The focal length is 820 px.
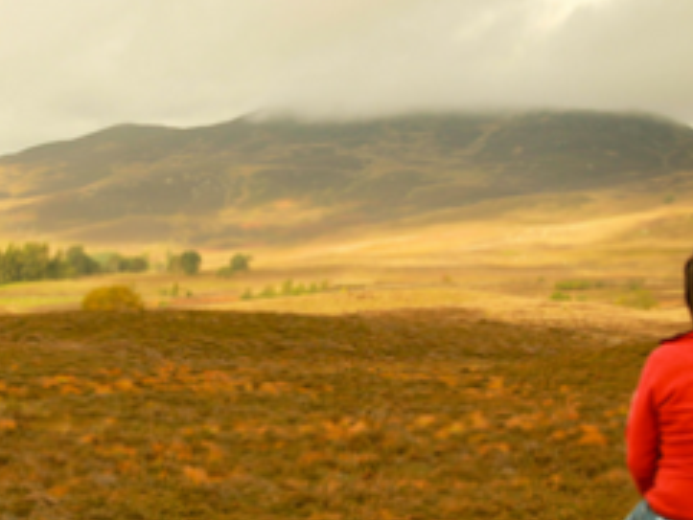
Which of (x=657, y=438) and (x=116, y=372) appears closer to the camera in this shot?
(x=657, y=438)

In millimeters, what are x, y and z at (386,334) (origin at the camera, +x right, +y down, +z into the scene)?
(1791, 4202, 46367)

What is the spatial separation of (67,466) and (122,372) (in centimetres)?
1471

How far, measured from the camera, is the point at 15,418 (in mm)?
20263

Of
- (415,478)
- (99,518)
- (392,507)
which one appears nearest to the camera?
(99,518)

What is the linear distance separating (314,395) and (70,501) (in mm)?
15576

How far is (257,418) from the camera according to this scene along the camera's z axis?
23464 mm

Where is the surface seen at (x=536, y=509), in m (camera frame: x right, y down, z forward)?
(2.99, 4.22, 14.72)

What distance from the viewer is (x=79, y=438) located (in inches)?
726

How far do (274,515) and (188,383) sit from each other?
16130 millimetres

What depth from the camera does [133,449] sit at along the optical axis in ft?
58.4

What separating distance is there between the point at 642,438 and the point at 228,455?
14.8 meters

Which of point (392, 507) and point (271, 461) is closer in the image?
point (392, 507)

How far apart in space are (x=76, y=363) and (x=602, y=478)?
2057 centimetres

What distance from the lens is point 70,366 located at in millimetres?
30099

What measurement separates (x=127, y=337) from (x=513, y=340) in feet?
70.6

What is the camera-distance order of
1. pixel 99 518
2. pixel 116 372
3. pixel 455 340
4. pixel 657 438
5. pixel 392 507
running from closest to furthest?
pixel 657 438, pixel 99 518, pixel 392 507, pixel 116 372, pixel 455 340

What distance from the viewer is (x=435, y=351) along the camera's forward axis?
4375 centimetres

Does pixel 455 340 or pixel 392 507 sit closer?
pixel 392 507

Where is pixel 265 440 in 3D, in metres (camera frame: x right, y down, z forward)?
(-2.13, 4.56, 20.39)

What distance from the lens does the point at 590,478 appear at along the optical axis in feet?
57.5

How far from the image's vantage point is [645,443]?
15.0ft

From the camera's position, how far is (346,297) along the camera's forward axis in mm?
67576
